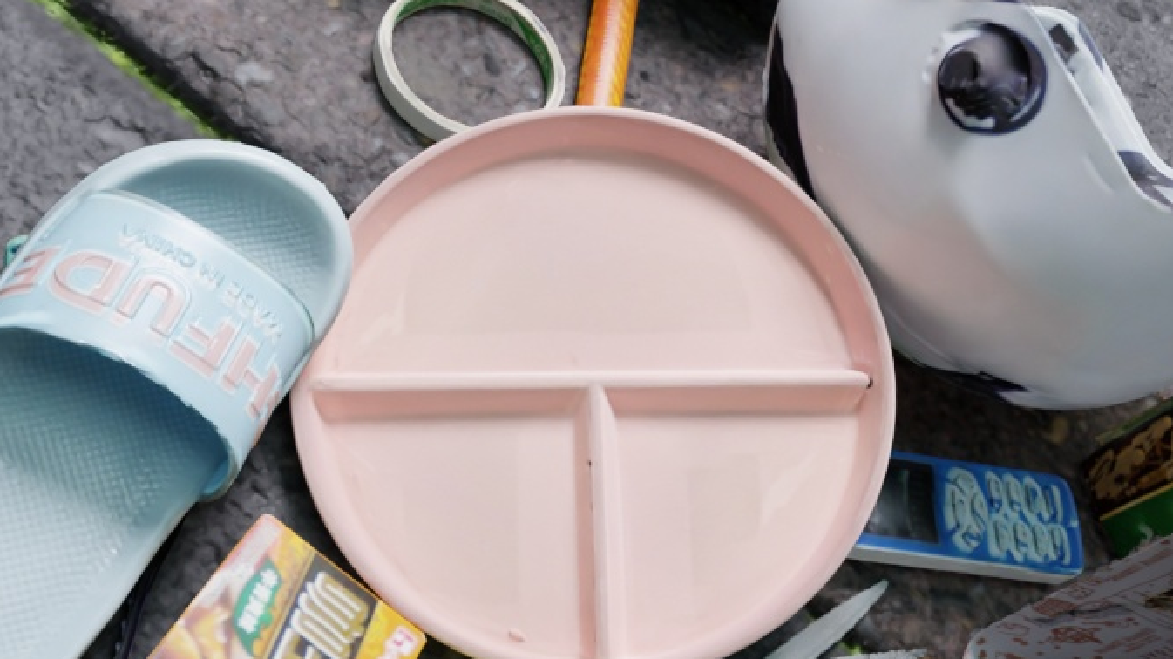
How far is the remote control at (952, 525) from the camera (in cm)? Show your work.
Edges: (859, 536), (1084, 565)
Actual size across the view ≈ 9.8 cm
Size in the image = √((1084 - 859)² + (565 - 536)²) = 227 px
Focal length ≈ 1600 px
Depth = focal length · actual size / size in the image = 1600 · 9.8 / 227 = 69.1 cm
